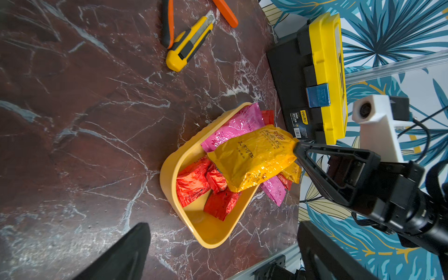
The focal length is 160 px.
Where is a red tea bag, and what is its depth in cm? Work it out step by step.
Position in the image: (221, 201)
Edge pixels: (210, 196), (233, 207)
Apparent span = √((233 − 210)² + (207 − 196)²) = 25 px
Actual span ≈ 5.0 cm
Depth = focal length × actual span / apparent span = 160 × 5.0 / 25 = 32.0 cm
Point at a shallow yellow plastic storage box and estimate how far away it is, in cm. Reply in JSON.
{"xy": [210, 230], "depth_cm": 27.1}
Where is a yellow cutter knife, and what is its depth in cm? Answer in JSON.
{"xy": [189, 41], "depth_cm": 26.8}
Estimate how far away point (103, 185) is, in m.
0.197
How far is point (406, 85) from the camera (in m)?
0.629
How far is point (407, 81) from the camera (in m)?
0.628
